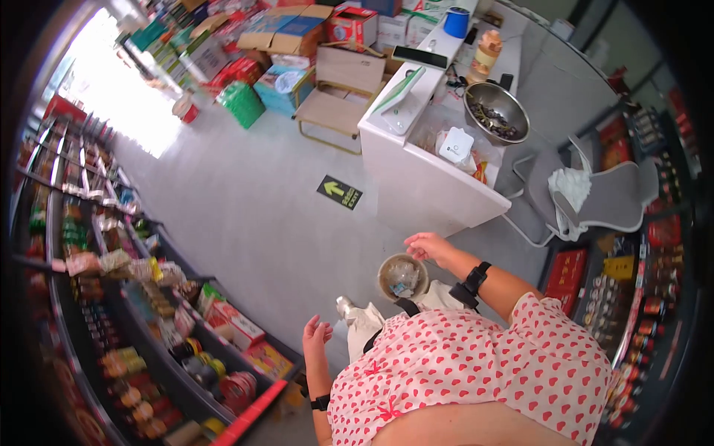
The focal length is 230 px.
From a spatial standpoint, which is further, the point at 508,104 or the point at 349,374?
the point at 508,104

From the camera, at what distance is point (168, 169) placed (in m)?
1.431

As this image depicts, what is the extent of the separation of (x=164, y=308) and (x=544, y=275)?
219.5cm

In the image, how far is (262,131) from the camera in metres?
1.480

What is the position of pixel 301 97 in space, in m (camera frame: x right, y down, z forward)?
(-0.366, -0.834, 1.201)

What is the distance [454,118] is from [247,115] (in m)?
1.427

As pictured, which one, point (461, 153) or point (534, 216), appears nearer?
point (461, 153)

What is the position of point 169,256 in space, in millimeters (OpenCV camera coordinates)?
(-1442, 186, 1264)

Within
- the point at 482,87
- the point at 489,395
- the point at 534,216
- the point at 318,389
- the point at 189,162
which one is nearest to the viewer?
the point at 489,395

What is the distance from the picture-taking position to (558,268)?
3.290ft

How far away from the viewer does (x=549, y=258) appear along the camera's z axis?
1142 millimetres

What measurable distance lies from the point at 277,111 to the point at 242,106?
0.264 m

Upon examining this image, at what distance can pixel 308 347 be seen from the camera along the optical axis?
47.5 cm

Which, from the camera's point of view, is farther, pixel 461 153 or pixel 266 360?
pixel 266 360

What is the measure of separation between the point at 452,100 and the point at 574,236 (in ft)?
2.732

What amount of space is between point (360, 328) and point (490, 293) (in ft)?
1.850

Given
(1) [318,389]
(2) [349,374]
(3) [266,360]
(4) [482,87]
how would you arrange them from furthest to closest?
(3) [266,360] → (4) [482,87] → (1) [318,389] → (2) [349,374]

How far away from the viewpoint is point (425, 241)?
52.2 cm

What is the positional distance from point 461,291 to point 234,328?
3.775 feet

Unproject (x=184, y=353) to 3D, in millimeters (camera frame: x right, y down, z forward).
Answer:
(-790, 545, 684)

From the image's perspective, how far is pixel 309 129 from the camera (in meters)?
1.458

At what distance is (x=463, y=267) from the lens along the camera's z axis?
45.1 centimetres

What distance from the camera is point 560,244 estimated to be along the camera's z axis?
101.9 cm
